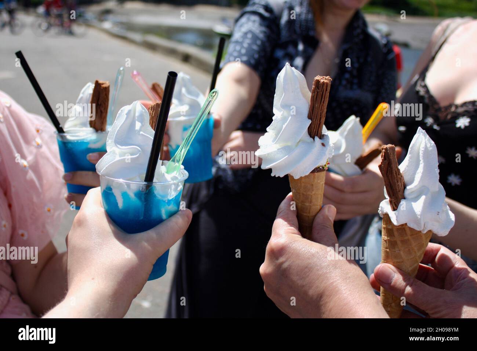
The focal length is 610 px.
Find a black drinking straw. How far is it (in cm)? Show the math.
Location: (160, 126)
Endpoints: (148, 182), (173, 71)
Apparent span = √((173 − 148)² + (182 − 71)²) = 114 px
True span ≈ 10.1 cm
Distance from the camera = focal length × true span ÷ apparent span = 610 × 10.1 ÷ 114 = 54.0 cm
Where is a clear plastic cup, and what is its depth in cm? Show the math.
Location: (142, 207)
Endpoints: (100, 174), (168, 256)
Apparent span = √((168 − 100)² + (256 − 174)²) = 107 px
True span ≈ 9.8 cm
Distance from the camera = focal length × true span ÷ apparent span = 610 × 9.8 ÷ 107 = 55.9 cm
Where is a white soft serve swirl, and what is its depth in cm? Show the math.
Location: (292, 130)
Endpoints: (288, 63), (295, 178)
Apparent span = √((295 − 288)² + (178 − 63)²) = 115 px
True span ≈ 11.3 cm
Distance from the camera = focal length × true span ÷ apparent span = 610 × 11.3 ÷ 115 = 59.9 cm
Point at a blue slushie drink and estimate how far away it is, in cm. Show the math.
Location: (130, 177)
Endpoints: (123, 108), (157, 277)
Apparent span = √((157 − 123)² + (277 − 108)²) = 172 px
True span ≈ 16.2 cm
Distance from the camera = focal length × true span ÷ apparent span = 610 × 16.2 ÷ 172 = 57.5 cm
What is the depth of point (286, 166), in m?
0.61
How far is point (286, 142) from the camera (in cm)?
61.4
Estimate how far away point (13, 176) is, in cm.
69.0
